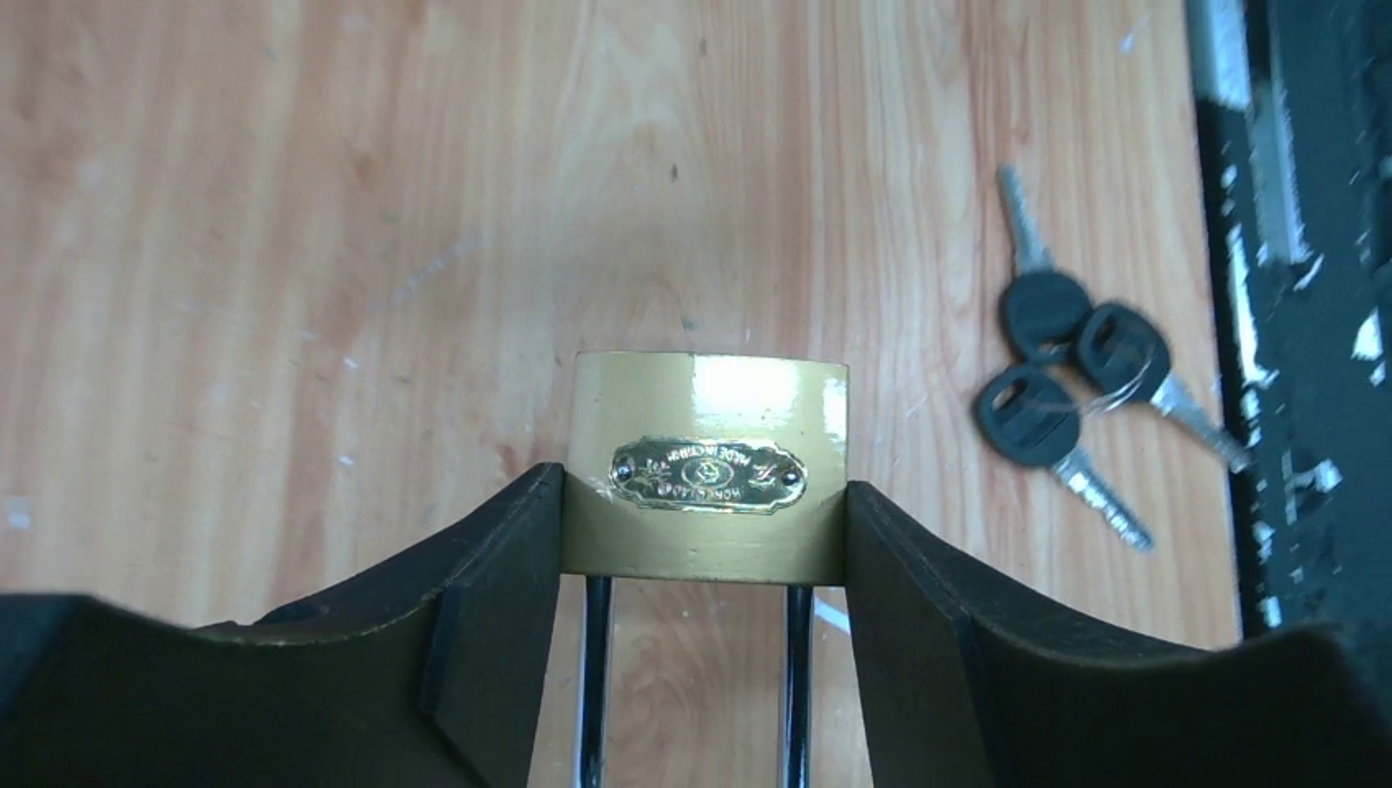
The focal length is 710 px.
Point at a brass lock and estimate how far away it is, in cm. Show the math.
Pixel: (708, 434)
Endpoints: (568, 461), (845, 473)
Apparent size = sqrt((845 - 568)**2 + (473 - 461)**2) = 277 px
Actual size ~ 5.4 cm
Distance from the camera = focal length * actual size / apparent size = 710 * 5.4 / 277 = 13.8 cm
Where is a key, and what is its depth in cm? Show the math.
Pixel: (1026, 414)
Endpoints: (991, 380), (1153, 543)
Apparent size = sqrt((1153 - 991)**2 + (543 - 380)**2) = 230 px
Actual size ~ 6.4 cm
Distance from the camera = focal length * actual size / apparent size = 710 * 6.4 / 230 = 19.8 cm
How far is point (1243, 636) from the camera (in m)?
0.194
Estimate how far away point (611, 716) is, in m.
0.194
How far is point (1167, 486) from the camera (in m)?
0.201
